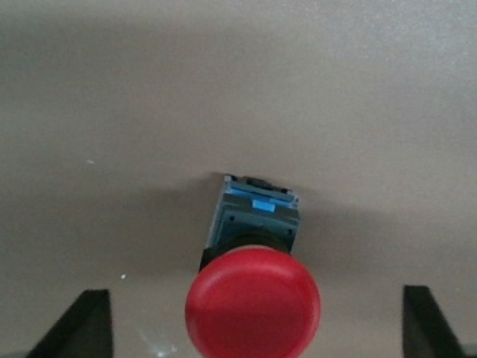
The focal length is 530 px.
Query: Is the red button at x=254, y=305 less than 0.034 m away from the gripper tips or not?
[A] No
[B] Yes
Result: B
